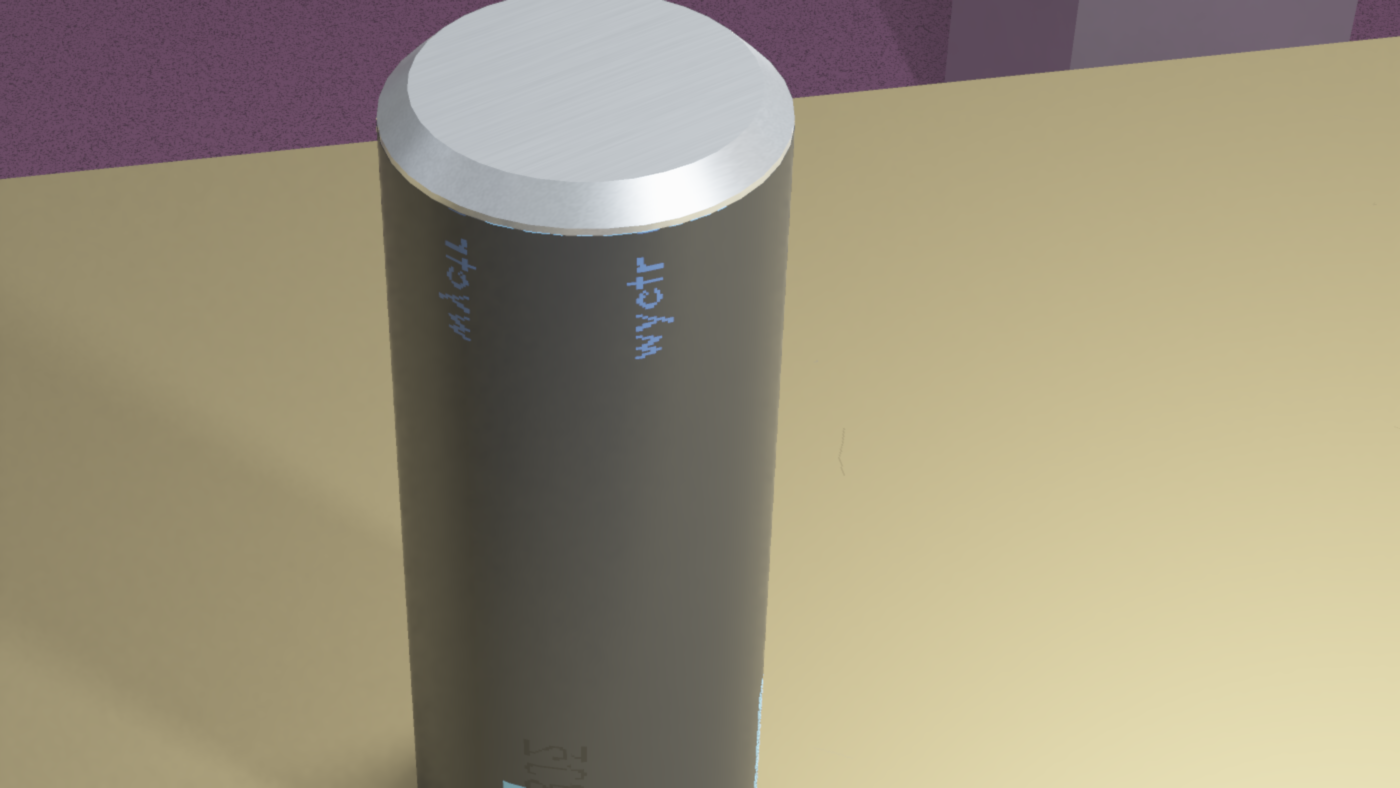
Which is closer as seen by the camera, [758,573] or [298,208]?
[758,573]

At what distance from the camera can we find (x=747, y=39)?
88.41 inches

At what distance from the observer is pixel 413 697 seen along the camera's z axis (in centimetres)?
38.9

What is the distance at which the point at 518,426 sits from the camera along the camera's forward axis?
0.33m

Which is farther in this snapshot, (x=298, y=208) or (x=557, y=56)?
(x=298, y=208)

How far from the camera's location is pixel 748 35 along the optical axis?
7.384 ft

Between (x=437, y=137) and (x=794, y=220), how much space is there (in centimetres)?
22.7

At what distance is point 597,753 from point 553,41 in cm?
10.1

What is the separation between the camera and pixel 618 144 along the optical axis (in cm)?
31.8

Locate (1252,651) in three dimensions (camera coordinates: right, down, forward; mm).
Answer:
(94, 44, 443)

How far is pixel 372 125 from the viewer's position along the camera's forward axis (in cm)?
212.6

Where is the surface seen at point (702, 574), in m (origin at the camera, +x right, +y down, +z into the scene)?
(0.000, 0.024, 0.353)

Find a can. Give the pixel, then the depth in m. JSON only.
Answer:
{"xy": [586, 390], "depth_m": 0.326}

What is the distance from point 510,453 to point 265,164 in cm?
23.2

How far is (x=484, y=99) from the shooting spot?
12.78 inches

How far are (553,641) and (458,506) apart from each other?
0.94 inches

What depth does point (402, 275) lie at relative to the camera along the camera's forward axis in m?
0.33

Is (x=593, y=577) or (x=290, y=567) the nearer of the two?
(x=593, y=577)
